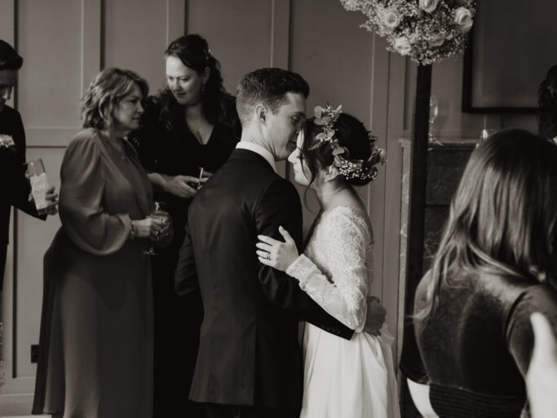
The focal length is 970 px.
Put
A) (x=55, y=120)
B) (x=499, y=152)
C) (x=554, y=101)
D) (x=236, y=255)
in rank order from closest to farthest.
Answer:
(x=499, y=152) < (x=236, y=255) < (x=554, y=101) < (x=55, y=120)

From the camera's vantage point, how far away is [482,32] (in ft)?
18.9

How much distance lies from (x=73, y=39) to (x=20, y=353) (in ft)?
5.72

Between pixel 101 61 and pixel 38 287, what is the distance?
128 cm

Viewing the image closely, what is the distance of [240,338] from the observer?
3.12 meters

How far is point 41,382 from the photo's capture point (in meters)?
4.31

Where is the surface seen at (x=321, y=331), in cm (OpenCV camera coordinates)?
(15, 41, 326)

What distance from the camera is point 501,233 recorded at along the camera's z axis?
79.4 inches

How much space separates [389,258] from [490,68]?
1.28m

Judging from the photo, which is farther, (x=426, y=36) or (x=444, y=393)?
(x=426, y=36)

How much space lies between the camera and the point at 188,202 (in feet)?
15.1

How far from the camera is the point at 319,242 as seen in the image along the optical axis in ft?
10.5

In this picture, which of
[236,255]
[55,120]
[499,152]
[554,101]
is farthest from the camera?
[55,120]

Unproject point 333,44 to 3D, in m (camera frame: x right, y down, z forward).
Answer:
(0.32, -0.96, 5.66)

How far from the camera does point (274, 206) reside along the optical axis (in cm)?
302

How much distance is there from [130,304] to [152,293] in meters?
0.20

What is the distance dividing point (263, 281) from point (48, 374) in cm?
164

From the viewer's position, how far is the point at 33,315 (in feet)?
17.4

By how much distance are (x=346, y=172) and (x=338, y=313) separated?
0.48 meters

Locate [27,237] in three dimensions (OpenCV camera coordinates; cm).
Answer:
(-136, 16, 526)

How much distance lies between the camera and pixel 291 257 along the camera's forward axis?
9.82 ft

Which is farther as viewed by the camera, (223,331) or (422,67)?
(422,67)
